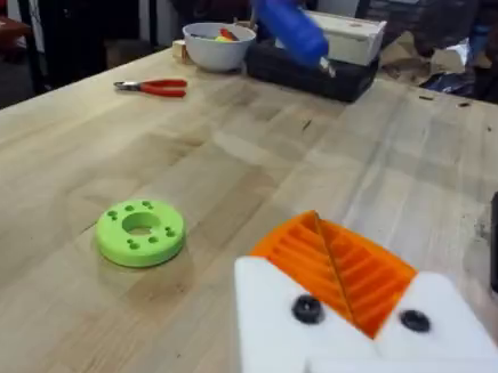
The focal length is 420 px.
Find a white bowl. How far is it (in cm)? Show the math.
Position in the image: (218, 47)
Edge pixels: (186, 47), (248, 47)
Size in the image = 248 - 186 = 62 px
Actual size: about 12.5 cm
Distance = focal length * actual size / size in the image = 420 * 12.5 / 62 = 84.7 cm
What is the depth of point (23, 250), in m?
0.408
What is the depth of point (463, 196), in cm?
54.2
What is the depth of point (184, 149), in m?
0.594
